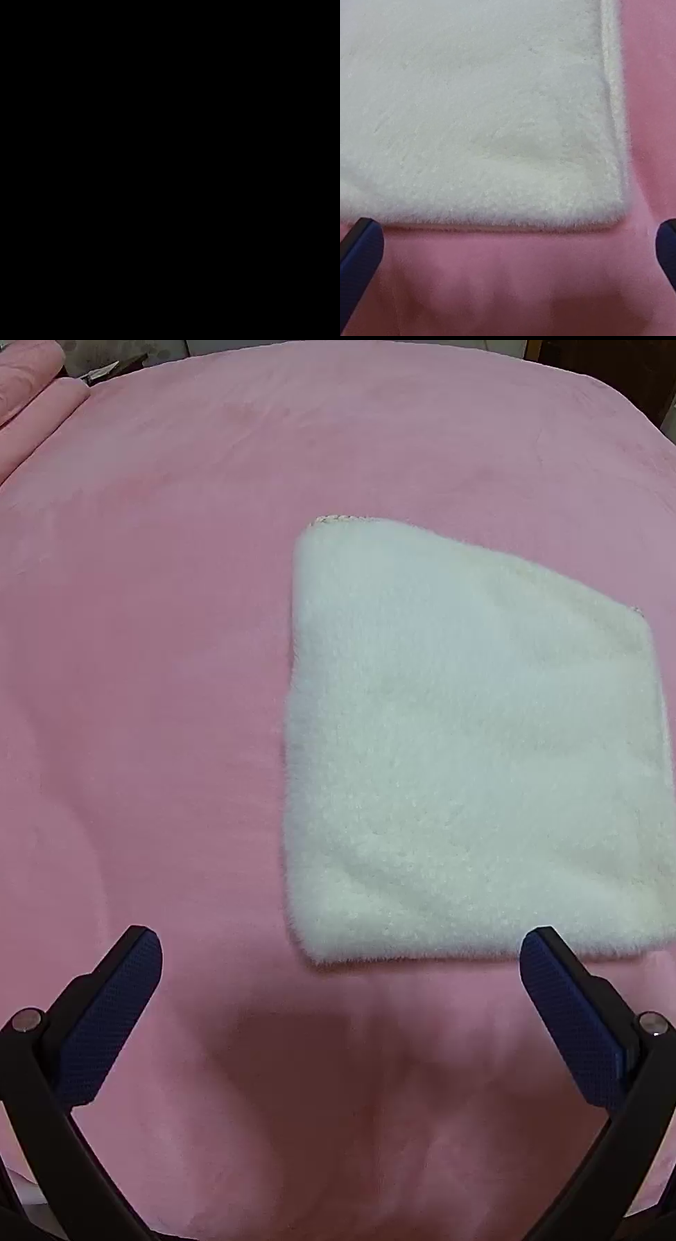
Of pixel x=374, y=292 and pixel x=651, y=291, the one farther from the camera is pixel x=374, y=292.
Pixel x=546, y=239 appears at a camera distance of 25.9cm.
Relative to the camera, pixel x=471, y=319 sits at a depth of 25.9cm.
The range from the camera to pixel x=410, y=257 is 27.5cm.
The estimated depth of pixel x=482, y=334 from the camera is 25.6cm.
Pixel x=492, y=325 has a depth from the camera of 25.6cm.
